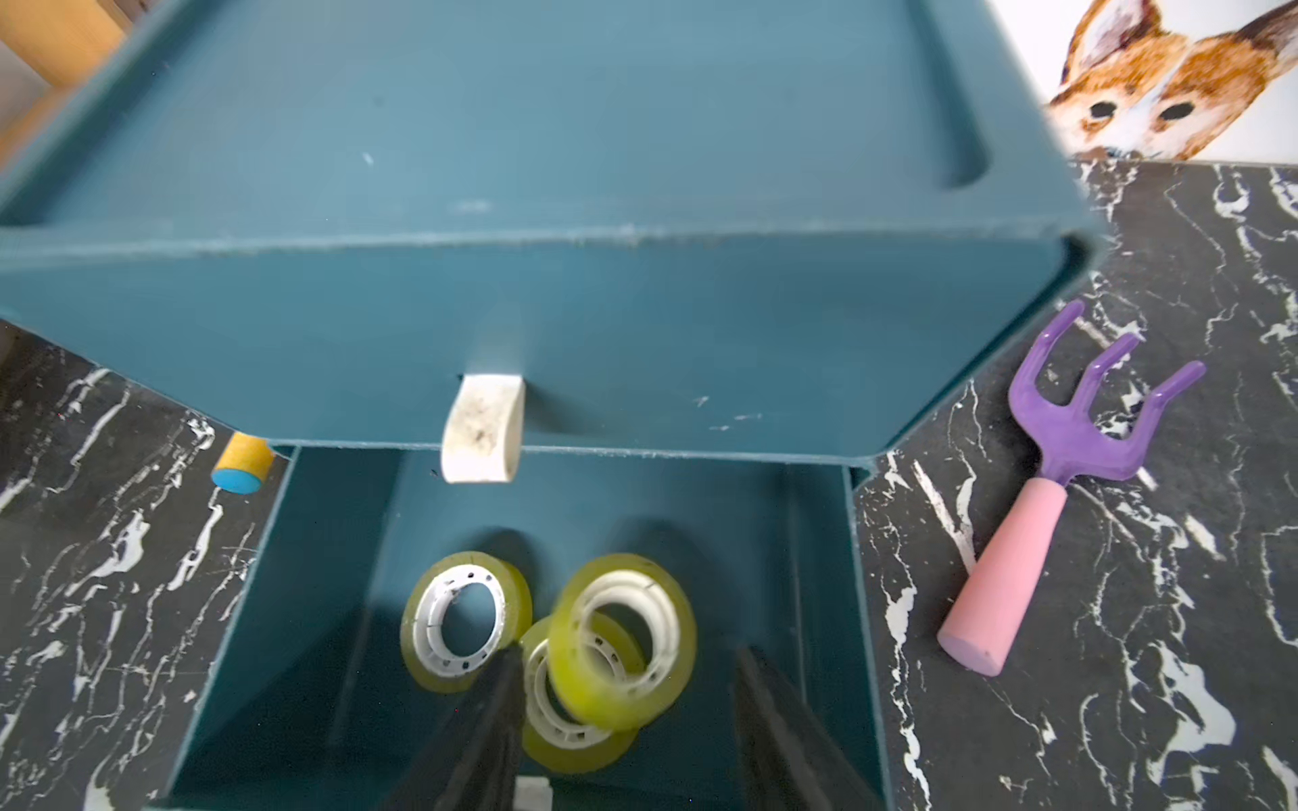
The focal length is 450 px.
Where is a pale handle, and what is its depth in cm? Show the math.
Pixel: (980, 629)
Endpoints: (964, 665), (1043, 478)
Apparent span = √((1043 - 964)² + (665 - 478)²) = 203 px
True span ≈ 10.3 cm
Distance = focal length × true span / apparent span = 450 × 10.3 / 203 = 22.8 cm
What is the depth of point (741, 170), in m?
0.07
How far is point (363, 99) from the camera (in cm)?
9.3
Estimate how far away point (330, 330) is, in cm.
8.7
